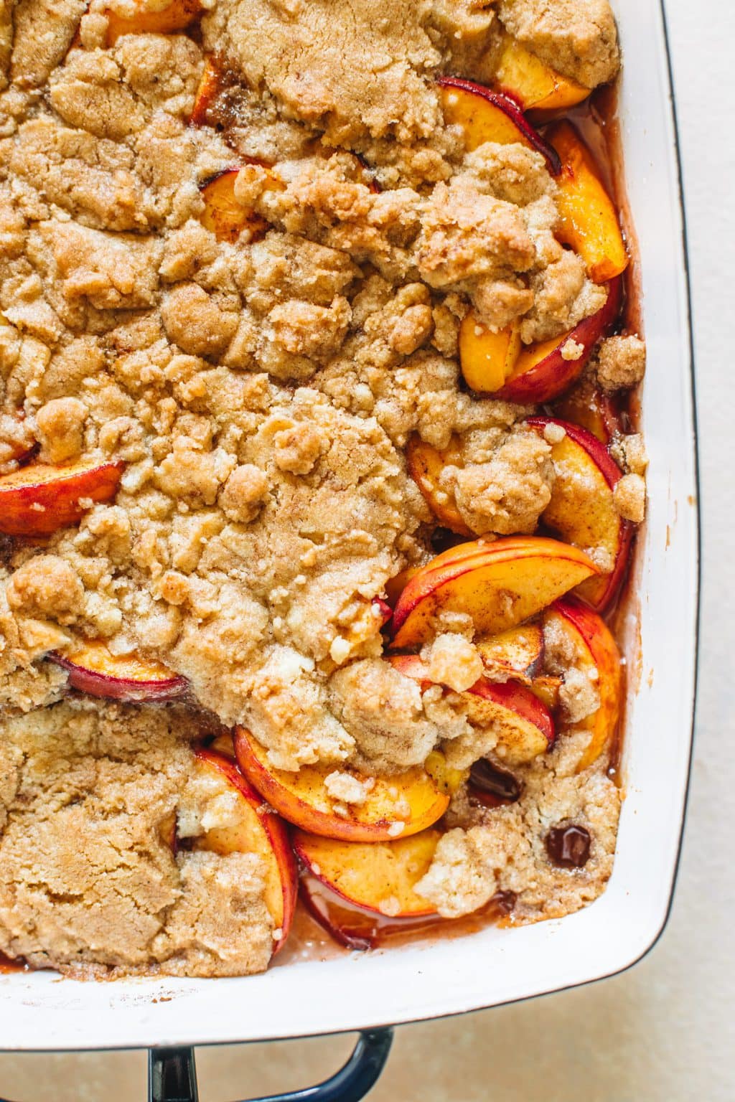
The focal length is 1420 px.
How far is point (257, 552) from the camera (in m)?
0.433
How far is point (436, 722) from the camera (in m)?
0.433
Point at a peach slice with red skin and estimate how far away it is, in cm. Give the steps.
Pixel: (321, 807)
Edge pixels: (244, 774), (440, 818)
Span in pixels = √((440 − 244)² + (818 − 774)²) = 201 px
Real span ≈ 6.2 cm
Depth = focal length × real span / span in pixels = 1420 × 6.2 / 201 = 43.8 cm
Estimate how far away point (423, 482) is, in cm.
44.0
